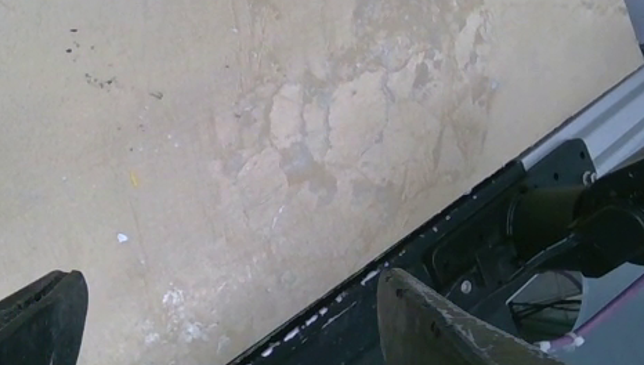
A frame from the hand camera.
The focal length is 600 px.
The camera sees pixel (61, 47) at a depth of 30.8 centimeters.
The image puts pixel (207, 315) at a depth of 34.6 centimeters.
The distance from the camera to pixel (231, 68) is 36.4 centimeters.
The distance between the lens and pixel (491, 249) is 46.1 centimeters.
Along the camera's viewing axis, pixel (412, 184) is 43.9 centimeters out.
